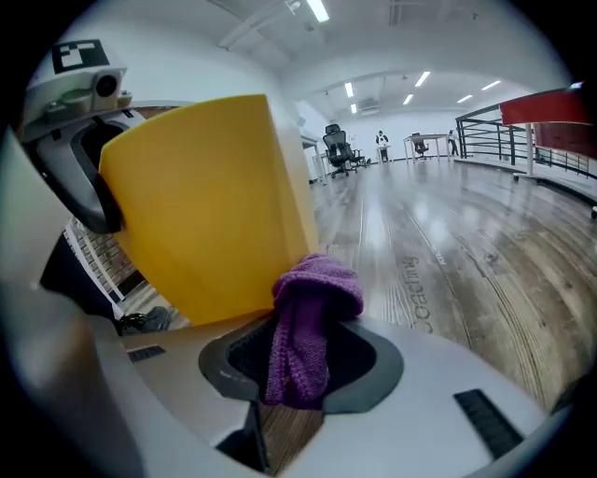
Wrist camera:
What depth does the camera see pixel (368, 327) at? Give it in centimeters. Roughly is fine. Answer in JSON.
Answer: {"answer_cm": 6}
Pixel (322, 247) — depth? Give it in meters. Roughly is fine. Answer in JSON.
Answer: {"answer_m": 0.47}
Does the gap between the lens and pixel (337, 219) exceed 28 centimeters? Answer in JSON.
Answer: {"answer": true}
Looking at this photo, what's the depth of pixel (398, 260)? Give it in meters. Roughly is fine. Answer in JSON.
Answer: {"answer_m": 0.31}
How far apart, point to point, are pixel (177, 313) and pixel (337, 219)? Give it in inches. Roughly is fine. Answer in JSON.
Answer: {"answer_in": 29}
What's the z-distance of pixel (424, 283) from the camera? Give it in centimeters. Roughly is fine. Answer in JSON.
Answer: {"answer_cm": 23}
